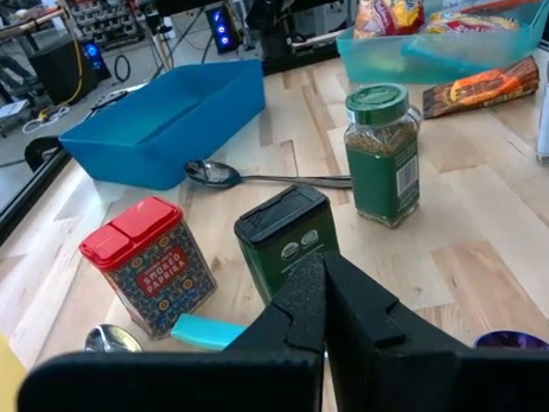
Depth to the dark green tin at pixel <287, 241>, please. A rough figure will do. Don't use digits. twenty-three centimetres
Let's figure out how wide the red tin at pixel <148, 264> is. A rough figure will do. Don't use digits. six centimetres
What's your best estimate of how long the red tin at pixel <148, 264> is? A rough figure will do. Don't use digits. nine centimetres
